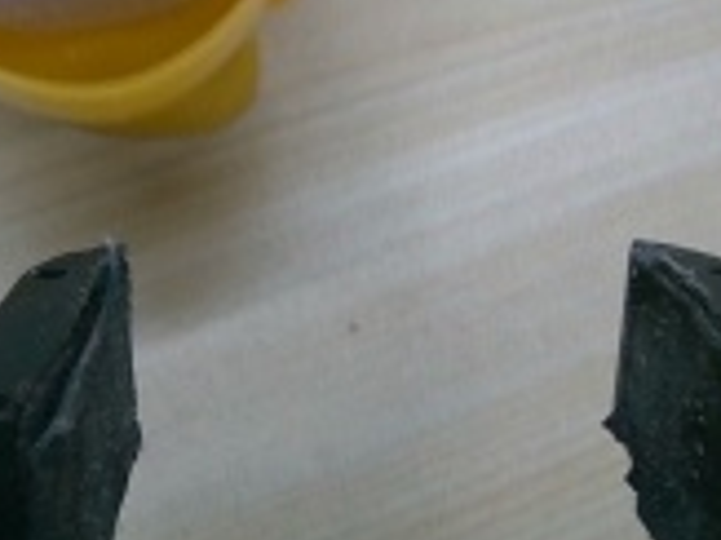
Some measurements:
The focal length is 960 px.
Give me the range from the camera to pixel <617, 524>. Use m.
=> It's 0.162m away.
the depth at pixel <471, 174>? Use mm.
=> 179mm.
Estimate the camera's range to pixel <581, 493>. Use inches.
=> It's 6.4in away.
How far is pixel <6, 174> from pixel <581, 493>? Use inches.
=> I get 4.4in.
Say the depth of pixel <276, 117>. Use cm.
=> 17.7cm, roughly.
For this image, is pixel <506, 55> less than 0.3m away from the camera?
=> Yes
